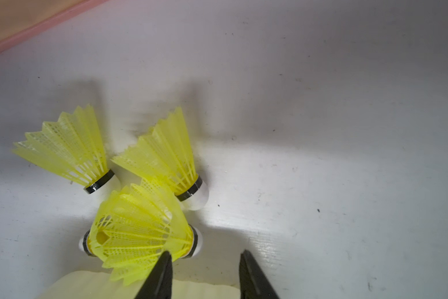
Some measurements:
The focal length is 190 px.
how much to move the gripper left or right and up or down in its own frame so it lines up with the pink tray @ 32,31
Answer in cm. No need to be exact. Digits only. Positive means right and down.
[-16, -10]
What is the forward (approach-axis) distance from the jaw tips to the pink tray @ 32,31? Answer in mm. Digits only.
144
